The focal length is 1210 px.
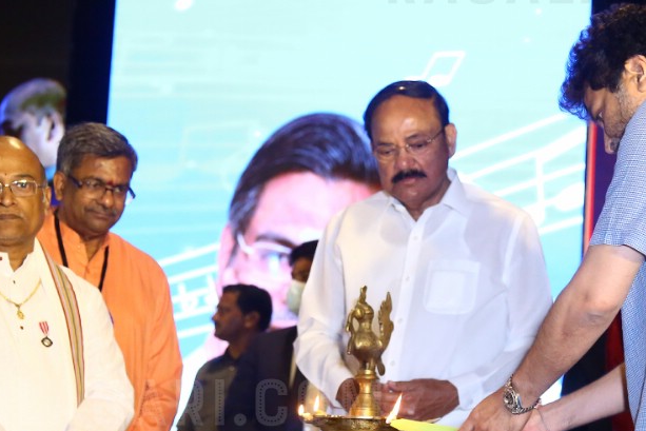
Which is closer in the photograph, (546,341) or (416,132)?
(546,341)

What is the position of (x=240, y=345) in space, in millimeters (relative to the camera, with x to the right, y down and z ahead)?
(-364, 576, 5377)

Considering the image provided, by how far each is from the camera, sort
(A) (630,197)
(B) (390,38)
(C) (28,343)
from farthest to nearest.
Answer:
(B) (390,38)
(C) (28,343)
(A) (630,197)

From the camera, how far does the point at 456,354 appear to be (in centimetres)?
342

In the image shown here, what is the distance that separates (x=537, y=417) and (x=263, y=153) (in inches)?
128

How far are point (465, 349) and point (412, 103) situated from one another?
735 millimetres

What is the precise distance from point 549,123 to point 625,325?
287 centimetres

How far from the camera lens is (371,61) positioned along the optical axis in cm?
557

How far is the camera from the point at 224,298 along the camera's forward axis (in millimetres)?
5432

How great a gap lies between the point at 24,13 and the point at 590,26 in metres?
4.59

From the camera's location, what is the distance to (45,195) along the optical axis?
3.31 m

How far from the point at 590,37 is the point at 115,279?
6.91 feet

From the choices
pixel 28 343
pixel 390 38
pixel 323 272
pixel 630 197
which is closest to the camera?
pixel 630 197

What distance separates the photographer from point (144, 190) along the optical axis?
19.3ft

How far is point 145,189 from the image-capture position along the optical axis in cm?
588

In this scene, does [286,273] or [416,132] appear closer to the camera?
[416,132]

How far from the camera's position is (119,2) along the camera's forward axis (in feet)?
20.2

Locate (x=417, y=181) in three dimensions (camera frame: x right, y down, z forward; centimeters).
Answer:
(28, -10, 356)

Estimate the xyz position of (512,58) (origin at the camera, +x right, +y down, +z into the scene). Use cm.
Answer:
(83, -68, 525)

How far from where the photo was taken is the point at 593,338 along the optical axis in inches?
90.1

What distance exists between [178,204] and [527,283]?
2677mm

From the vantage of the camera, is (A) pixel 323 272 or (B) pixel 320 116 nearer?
(A) pixel 323 272

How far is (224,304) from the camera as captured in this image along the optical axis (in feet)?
17.8
